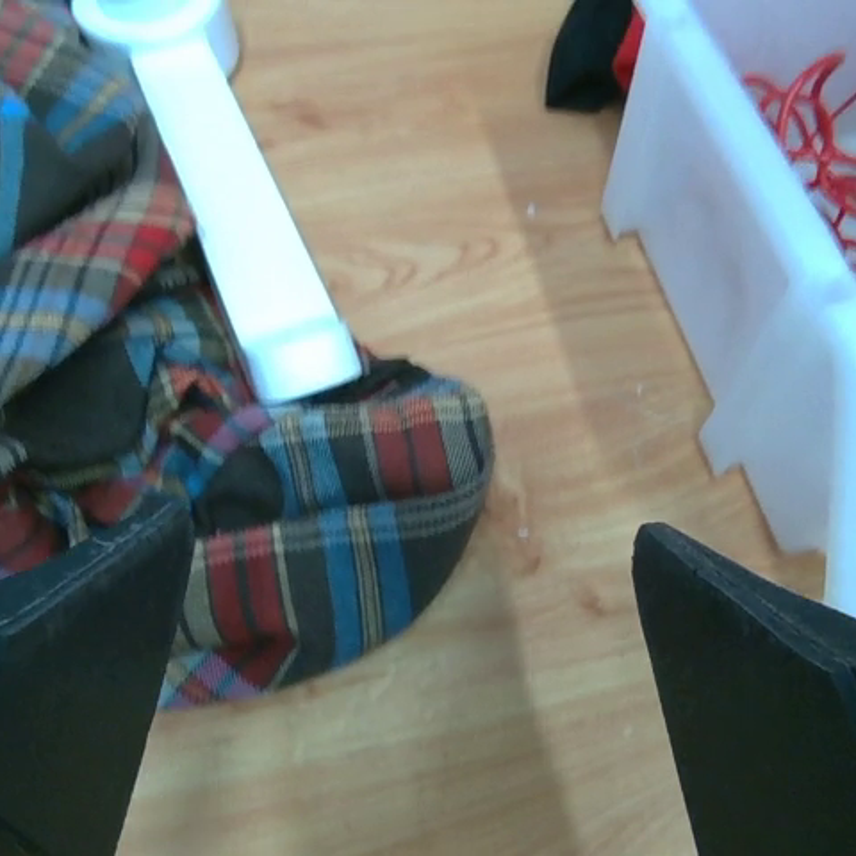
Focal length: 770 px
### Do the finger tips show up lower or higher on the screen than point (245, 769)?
In the image, the finger tips appear higher than point (245, 769).

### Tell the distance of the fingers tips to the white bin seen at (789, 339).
Measured from the fingertips, the white bin is 9.2 centimetres away.

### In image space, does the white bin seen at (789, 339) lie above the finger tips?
Yes.

